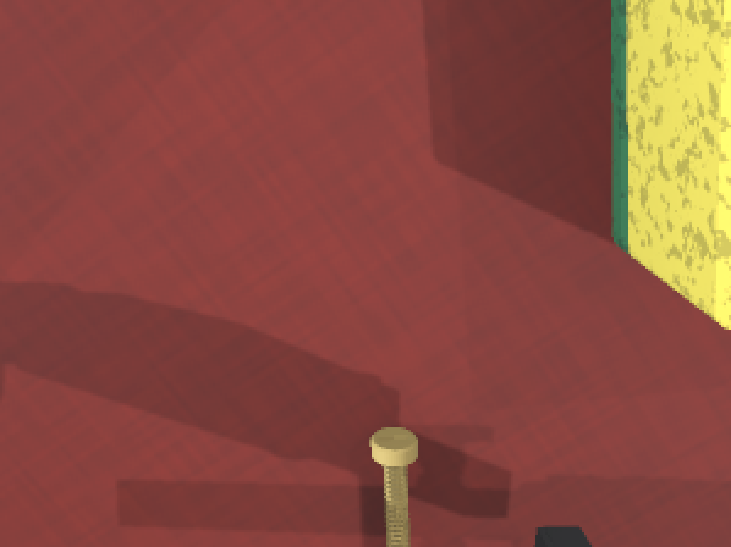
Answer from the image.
**If I'm looking through this camera, how far away is the bolt at pixel (x=394, y=494)? A rough figure will do.**
About 165 millimetres.

**Tell me how far into the scene pixel (x=473, y=301) sits, measured from the camera. A rough figure will do.**
About 159 millimetres.

**Q: distance between pixel (x=509, y=47) and the bolt at pixel (x=394, y=494)? A rough figure will do.**
About 92 millimetres.

**So how far away from us is pixel (x=292, y=1) in this picture? A rough figure will do.**
About 136 millimetres.

**Let me know the depth of pixel (x=509, y=47). A rough figure will do.**
About 143 millimetres.

**i need the depth for pixel (x=184, y=67)
A rough figure will do.**
About 138 millimetres.

**Checking: how far is pixel (x=365, y=272) from my camera right now? A rough figure will do.**
About 155 millimetres.

**How far do you reckon pixel (x=292, y=1) is from pixel (x=184, y=67)? A rough figure will do.**
About 23 millimetres.

